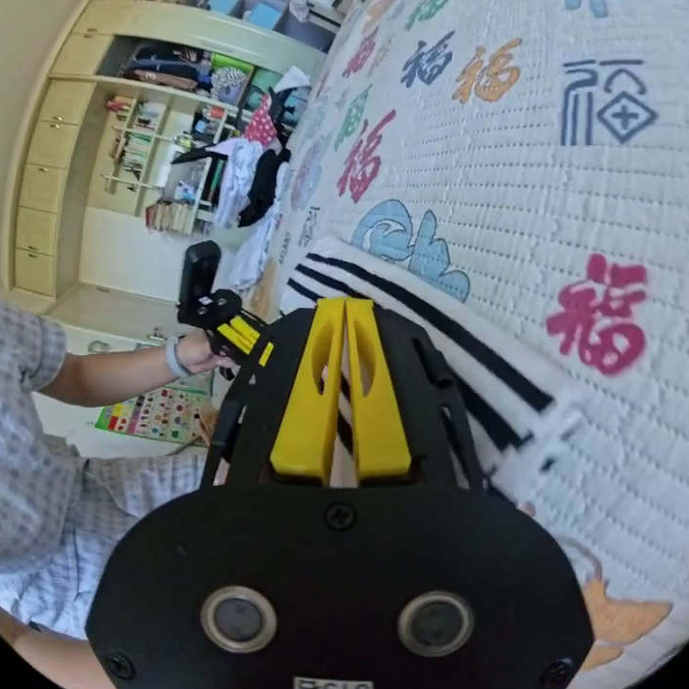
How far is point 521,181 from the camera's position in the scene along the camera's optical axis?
10.3 centimetres

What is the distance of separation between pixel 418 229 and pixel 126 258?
317.4 centimetres

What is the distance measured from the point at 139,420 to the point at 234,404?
1.814m

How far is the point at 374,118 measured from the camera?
234 mm

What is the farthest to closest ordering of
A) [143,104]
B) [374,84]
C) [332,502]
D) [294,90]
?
[143,104], [294,90], [374,84], [332,502]

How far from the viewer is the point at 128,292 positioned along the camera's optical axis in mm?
2375

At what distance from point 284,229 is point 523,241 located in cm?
50.0

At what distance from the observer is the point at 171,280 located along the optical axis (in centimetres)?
251.1

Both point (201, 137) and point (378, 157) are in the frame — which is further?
point (201, 137)

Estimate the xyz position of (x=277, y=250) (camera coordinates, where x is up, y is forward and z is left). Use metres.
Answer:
(0.197, 0.541, 0.144)

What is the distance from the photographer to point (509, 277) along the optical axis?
0.111 m

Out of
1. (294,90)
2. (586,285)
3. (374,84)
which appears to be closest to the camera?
(586,285)

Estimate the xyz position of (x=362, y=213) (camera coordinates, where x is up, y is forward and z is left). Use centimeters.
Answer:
(12.4, 23.8, -1.7)

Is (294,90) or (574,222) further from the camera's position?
(294,90)

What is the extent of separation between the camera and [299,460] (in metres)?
0.065

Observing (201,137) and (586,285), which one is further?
(201,137)

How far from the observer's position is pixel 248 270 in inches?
27.31

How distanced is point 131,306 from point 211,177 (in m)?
1.590

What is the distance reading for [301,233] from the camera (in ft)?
1.324

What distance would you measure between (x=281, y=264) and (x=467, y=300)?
42.2 centimetres

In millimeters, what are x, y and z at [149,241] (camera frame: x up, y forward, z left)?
(982, 2206, 1990)

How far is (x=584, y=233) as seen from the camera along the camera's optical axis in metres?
0.079

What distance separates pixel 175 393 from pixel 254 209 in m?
1.530
